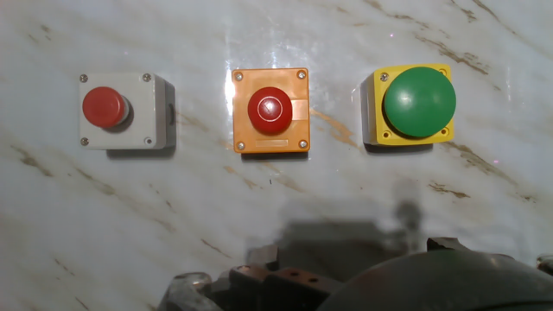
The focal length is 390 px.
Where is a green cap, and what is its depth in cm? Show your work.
Location: (419, 98)
Endpoints: (395, 127), (445, 77)
Apparent size = √((445 − 395)² + (127 − 77)²) = 71 px
Physical size ≈ 6.3 cm
Depth = focal length × physical size / apparent size = 390 × 6.3 / 71 = 34.6 cm
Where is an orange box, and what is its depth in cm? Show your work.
Location: (271, 90)
Endpoints: (270, 69), (272, 152)
Apparent size = √((272 − 270)² + (152 − 69)²) = 83 px
Physical size ≈ 7.9 cm
Depth = focal length × physical size / apparent size = 390 × 7.9 / 83 = 37.1 cm
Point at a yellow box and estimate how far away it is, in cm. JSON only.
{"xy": [383, 135], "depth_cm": 37.1}
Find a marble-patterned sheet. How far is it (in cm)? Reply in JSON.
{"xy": [119, 219], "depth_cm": 43.4}
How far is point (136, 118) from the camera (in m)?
0.366
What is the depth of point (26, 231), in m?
0.433
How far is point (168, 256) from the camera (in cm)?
43.4
